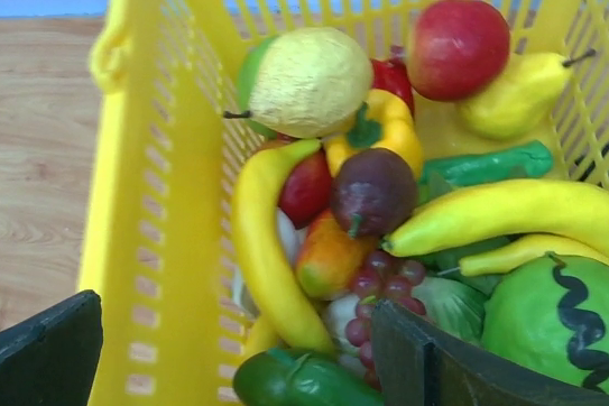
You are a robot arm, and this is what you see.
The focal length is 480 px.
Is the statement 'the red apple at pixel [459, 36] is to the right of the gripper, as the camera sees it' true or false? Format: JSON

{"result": "true"}

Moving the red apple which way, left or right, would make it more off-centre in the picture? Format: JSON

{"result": "right"}

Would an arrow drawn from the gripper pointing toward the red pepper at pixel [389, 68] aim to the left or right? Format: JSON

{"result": "right"}

